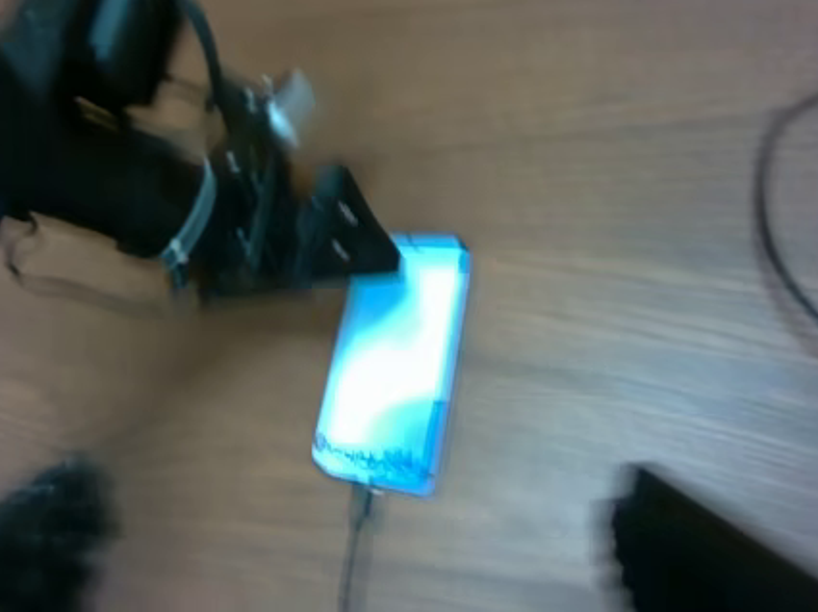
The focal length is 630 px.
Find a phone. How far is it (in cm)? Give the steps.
Position in the image: (380, 432)
Edges: (371, 486), (412, 235)
Apparent span = √((412 − 371)² + (486 − 235)²) = 254 px
Real span ≈ 16.4 cm
Distance = focal length × real span ÷ apparent span = 630 × 16.4 ÷ 254 = 40.7 cm
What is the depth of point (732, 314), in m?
0.344
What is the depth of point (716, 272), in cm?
35.5
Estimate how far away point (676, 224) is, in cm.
37.3
